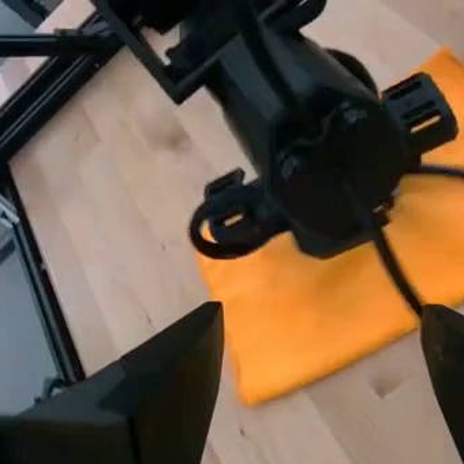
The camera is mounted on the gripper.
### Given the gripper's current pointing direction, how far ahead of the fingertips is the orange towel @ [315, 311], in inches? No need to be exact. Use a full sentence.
Projected onto the approach axis, the distance from the fingertips to the orange towel @ [315, 311] comes to 9 in.

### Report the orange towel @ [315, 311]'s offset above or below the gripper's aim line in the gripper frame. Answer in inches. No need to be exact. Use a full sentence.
The up/down offset of the orange towel @ [315, 311] from the tool axis, in the gripper's frame, is 5 in down.

